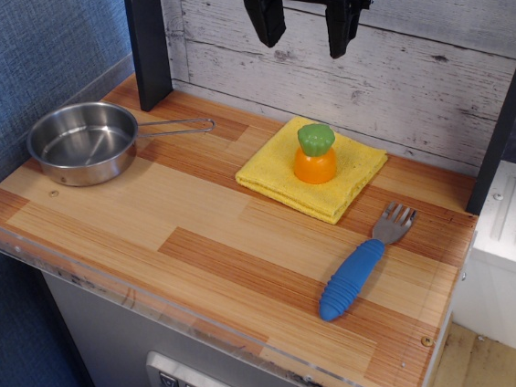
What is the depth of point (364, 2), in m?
0.366
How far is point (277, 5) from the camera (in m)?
0.418
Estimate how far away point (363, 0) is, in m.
0.365
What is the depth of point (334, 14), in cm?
37.2
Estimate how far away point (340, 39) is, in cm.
38.8
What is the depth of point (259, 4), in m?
0.394
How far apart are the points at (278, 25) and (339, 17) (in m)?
0.069
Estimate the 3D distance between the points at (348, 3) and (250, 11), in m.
0.076
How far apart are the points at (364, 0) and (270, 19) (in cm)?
8.0
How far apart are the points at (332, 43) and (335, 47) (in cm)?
0.4
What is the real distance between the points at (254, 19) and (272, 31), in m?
0.019
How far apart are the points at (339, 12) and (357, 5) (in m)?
0.013
